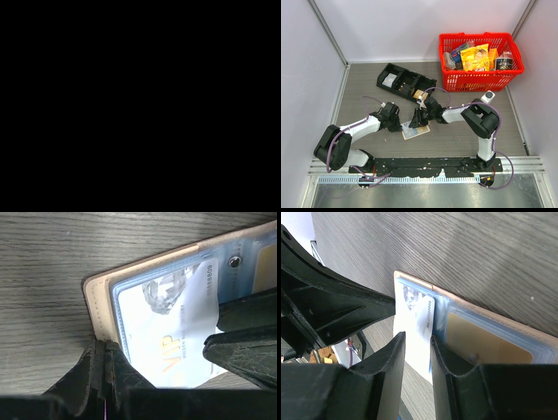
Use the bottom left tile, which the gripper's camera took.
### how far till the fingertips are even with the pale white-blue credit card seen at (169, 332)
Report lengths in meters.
0.008 m or so.

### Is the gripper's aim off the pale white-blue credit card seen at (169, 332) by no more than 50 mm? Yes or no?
yes

